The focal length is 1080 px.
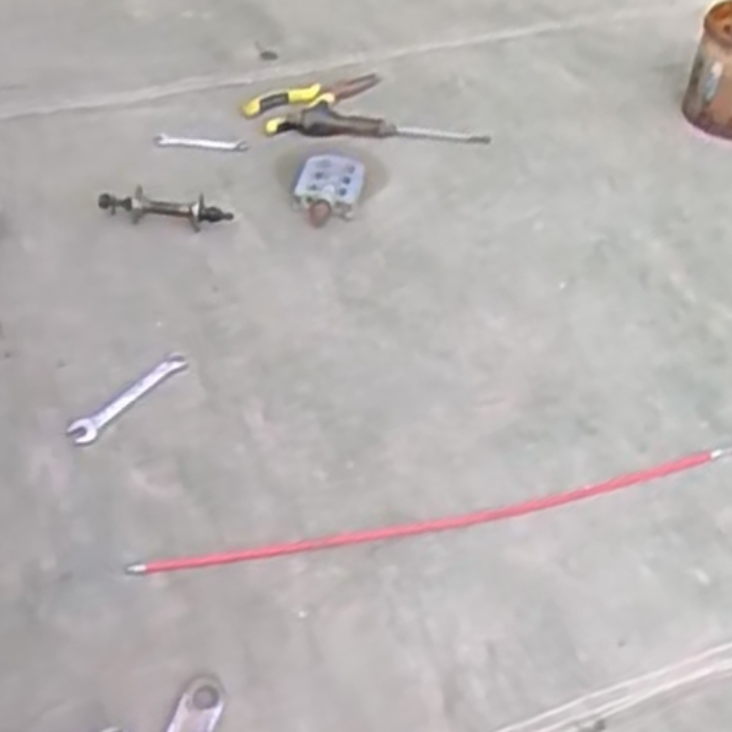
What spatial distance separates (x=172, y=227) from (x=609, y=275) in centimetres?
45.4

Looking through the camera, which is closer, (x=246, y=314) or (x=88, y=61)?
(x=246, y=314)

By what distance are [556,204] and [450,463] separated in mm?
367

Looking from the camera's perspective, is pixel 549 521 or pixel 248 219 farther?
pixel 248 219

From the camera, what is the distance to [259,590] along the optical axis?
852 millimetres

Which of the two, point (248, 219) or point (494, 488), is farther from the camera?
point (248, 219)

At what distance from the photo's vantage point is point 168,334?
3.349ft

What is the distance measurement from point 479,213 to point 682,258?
0.214 meters

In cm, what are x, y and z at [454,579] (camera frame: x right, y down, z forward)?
(7.0, 16.9, 87.8)

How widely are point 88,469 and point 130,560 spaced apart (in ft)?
0.315

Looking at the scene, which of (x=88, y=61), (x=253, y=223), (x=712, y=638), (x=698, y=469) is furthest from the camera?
(x=88, y=61)

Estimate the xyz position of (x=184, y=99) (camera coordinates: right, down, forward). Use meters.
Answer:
(-0.217, -0.320, 1.269)

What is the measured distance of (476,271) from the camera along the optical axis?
3.639ft

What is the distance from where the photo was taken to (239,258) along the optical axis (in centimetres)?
108.1

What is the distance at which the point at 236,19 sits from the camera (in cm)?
135.3

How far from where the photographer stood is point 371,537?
896 mm

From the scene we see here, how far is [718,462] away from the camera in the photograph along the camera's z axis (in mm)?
995

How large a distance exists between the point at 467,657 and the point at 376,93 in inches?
27.92

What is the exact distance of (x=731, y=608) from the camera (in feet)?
2.953

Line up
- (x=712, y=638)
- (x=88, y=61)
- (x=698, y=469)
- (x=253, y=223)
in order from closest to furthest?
1. (x=712, y=638)
2. (x=698, y=469)
3. (x=253, y=223)
4. (x=88, y=61)

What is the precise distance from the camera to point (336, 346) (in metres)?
1.022

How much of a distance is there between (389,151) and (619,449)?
428mm

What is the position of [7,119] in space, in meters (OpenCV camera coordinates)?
(-0.415, -0.286, 1.214)
